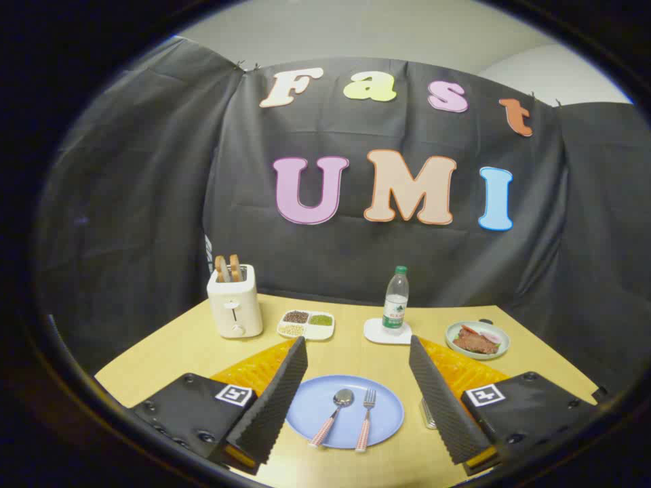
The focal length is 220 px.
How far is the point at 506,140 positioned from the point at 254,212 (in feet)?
3.712

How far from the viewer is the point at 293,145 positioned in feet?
2.573

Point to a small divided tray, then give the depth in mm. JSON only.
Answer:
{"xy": [306, 324], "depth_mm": 597}

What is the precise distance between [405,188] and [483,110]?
0.600 m

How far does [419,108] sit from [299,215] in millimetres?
694

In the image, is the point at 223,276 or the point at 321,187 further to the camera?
the point at 321,187

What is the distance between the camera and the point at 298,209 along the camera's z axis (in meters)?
0.832

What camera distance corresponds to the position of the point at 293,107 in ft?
2.466

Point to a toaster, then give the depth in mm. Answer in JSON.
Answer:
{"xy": [235, 301], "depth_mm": 489}

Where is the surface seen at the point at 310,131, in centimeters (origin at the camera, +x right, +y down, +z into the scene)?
(-7.9, -50.0, 76.2)

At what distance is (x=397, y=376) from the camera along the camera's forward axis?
383 millimetres

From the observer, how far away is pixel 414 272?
80.5 centimetres

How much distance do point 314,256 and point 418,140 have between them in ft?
2.141

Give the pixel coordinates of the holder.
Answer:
(426, 413)

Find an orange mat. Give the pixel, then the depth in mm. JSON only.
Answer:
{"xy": [253, 369], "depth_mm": 93}

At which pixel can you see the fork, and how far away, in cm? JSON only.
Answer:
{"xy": [365, 419], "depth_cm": 25.5}

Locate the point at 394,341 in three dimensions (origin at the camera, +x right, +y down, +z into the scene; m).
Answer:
(0.176, 0.301, 0.524)

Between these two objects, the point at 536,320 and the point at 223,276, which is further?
the point at 536,320

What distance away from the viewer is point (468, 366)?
79 millimetres

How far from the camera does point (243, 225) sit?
2.903 ft

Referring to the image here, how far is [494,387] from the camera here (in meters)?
0.049

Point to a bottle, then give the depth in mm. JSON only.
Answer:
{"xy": [395, 299], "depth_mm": 550}
